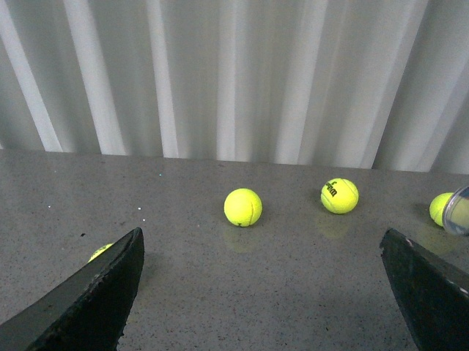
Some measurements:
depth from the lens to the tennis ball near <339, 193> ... 54.0 centimetres
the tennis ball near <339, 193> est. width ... 6.7 centimetres
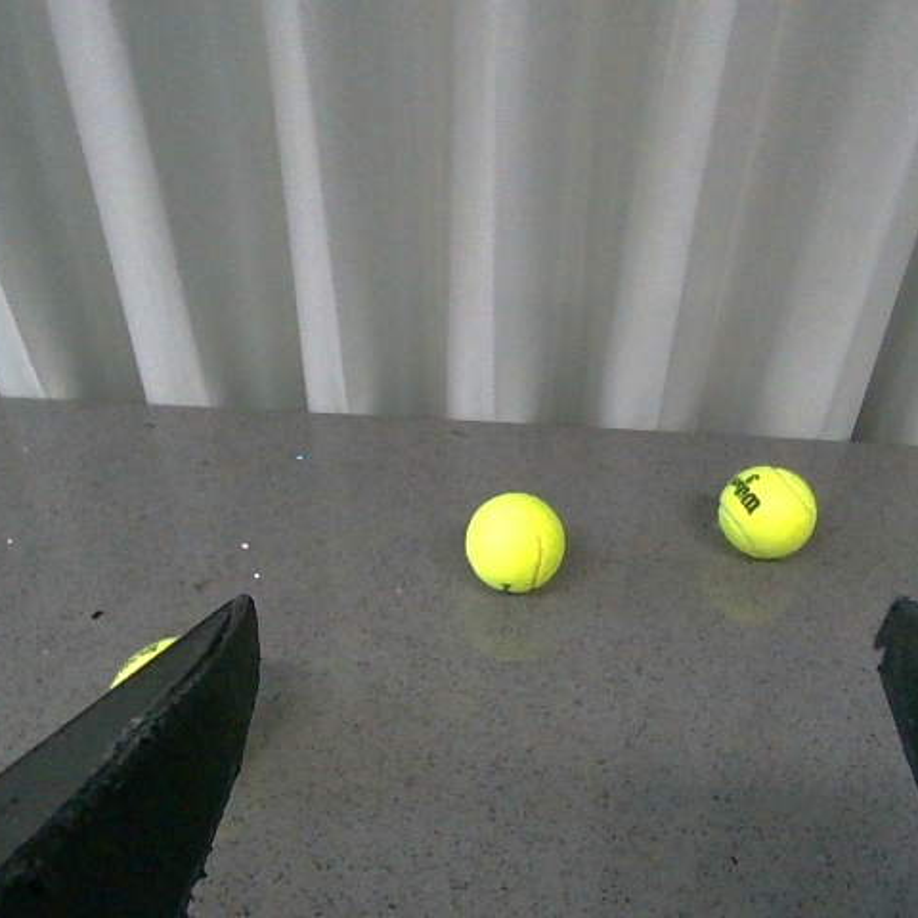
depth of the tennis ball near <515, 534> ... 49.7 centimetres
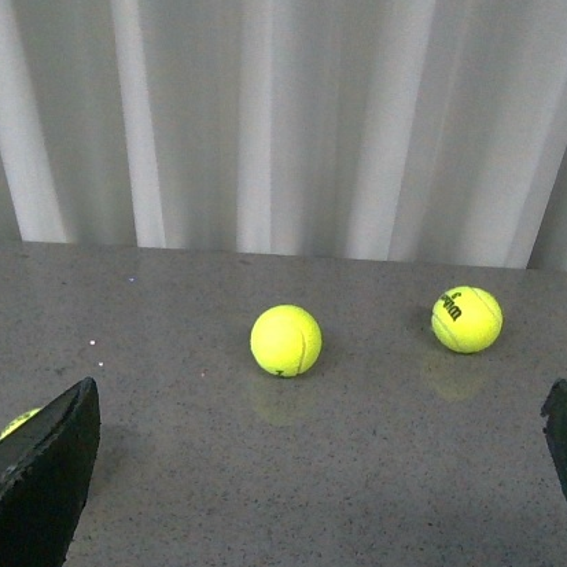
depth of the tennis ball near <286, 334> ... 49.7 centimetres
